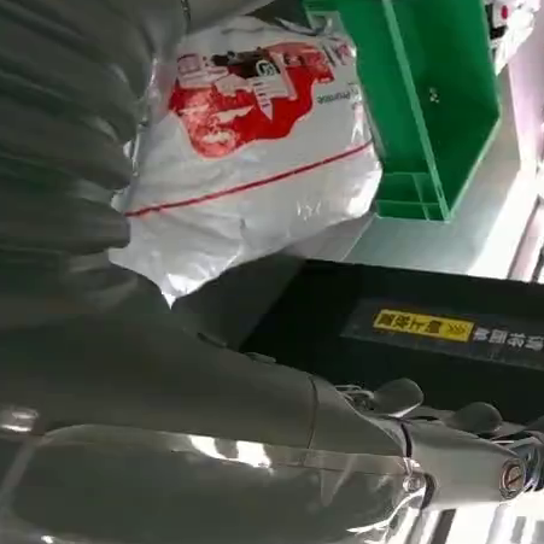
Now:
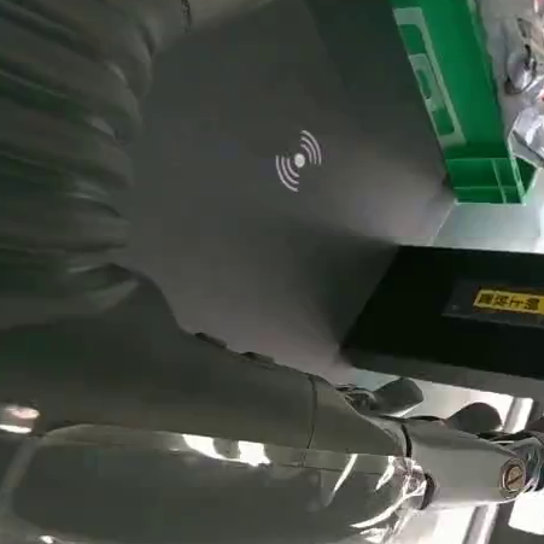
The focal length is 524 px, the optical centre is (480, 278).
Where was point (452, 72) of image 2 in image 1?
[372, 82]
